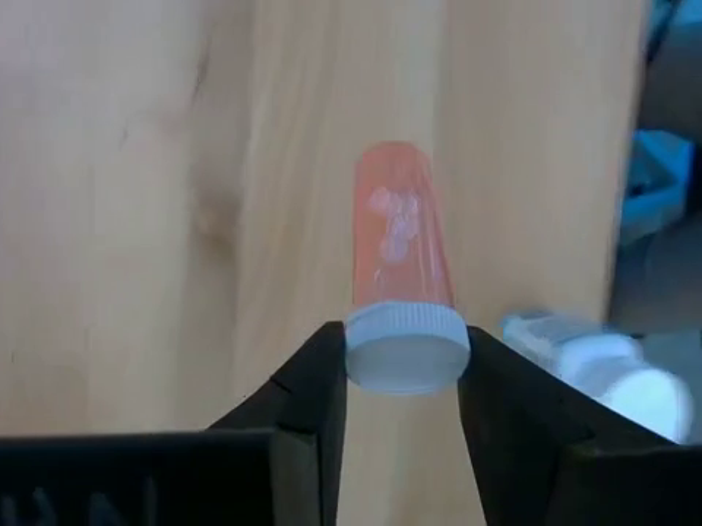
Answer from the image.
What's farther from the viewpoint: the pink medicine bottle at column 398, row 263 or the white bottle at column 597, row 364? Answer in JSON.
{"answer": "white bottle"}
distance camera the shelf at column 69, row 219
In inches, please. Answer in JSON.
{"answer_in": 10}
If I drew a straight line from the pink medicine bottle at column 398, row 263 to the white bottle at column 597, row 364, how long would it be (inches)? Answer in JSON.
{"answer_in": 5}
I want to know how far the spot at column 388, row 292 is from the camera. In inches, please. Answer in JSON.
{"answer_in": 4}
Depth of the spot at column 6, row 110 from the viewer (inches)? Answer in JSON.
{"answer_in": 10}
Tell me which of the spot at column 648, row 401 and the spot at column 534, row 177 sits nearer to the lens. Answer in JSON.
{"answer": "spot at column 648, row 401"}
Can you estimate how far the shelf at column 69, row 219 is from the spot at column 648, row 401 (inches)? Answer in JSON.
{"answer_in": 11}
